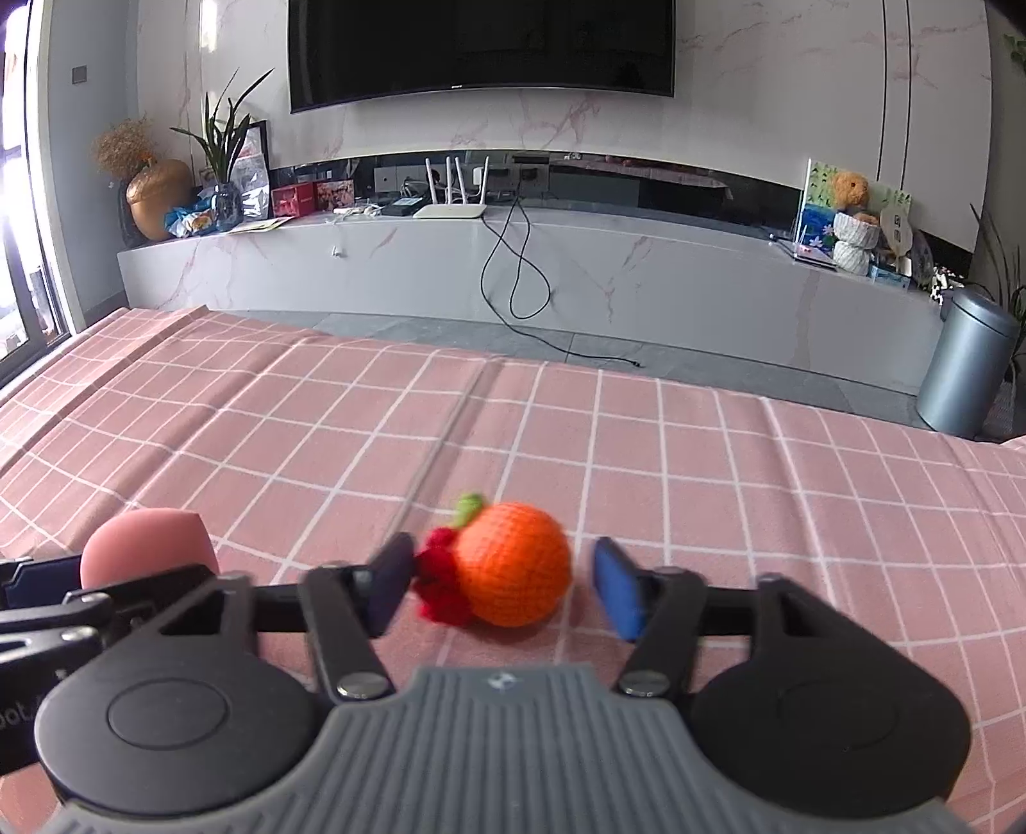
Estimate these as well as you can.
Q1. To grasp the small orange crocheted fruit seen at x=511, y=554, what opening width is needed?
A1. 0.036 meters.

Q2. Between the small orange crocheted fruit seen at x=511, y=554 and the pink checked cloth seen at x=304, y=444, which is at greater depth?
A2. The pink checked cloth.

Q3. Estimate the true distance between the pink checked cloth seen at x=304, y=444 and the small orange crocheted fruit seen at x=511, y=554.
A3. 0.156 meters.

